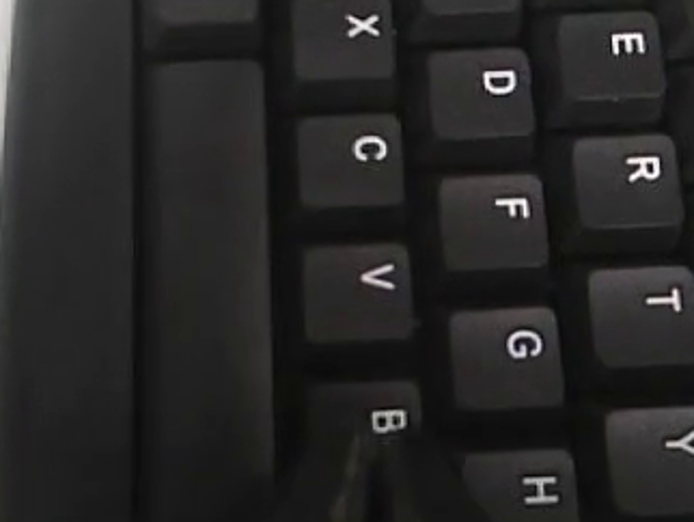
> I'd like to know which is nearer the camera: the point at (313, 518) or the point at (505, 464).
I'd say the point at (313, 518).
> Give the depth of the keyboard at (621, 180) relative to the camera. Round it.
About 15 cm from the camera.
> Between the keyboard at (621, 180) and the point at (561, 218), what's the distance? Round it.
I get 1 cm.
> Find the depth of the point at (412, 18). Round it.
Close to 15 cm.
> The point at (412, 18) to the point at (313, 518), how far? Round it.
About 9 cm, straight-line.
